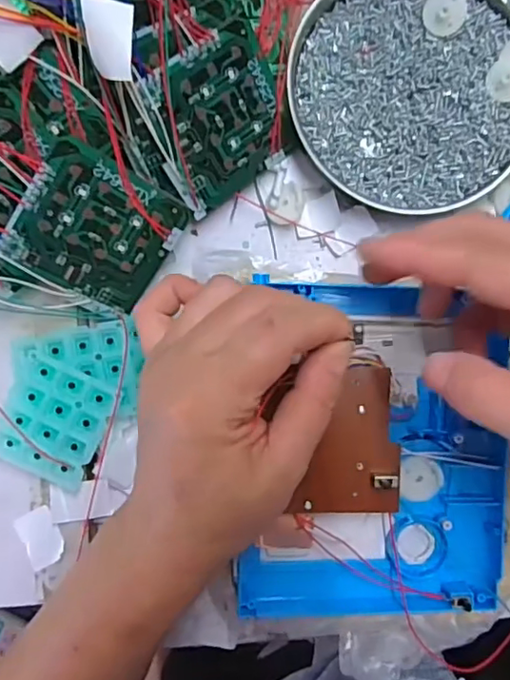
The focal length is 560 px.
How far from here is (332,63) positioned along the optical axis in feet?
1.056

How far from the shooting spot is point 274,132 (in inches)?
12.12

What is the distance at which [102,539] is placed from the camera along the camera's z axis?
25.0 cm

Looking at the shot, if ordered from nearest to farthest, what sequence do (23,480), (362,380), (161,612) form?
(161,612) < (362,380) < (23,480)

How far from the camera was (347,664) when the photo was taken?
0.929 feet

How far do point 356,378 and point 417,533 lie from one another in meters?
0.091

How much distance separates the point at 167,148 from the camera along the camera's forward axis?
0.934ft

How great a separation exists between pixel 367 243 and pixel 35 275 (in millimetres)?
169

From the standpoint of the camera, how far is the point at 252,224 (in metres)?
0.326

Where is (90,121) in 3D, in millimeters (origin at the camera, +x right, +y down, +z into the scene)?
(-74, -100, 268)

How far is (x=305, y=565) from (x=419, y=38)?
11.62 inches

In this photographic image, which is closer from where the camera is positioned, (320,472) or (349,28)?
(320,472)

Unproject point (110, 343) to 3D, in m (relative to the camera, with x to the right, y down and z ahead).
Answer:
(-0.075, 0.003, 0.305)

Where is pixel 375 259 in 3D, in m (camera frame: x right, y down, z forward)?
(0.047, -0.031, 0.217)

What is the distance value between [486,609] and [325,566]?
3.26 inches

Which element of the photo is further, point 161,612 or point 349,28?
point 349,28

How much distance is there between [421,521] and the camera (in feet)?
0.946

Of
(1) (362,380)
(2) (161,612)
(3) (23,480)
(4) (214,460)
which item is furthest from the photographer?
(3) (23,480)

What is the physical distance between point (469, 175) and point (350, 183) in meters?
0.066

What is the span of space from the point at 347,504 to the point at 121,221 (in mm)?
181

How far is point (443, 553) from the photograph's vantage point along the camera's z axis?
28.3cm

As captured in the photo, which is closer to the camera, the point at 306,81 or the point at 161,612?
the point at 161,612

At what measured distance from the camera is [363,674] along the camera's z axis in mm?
279
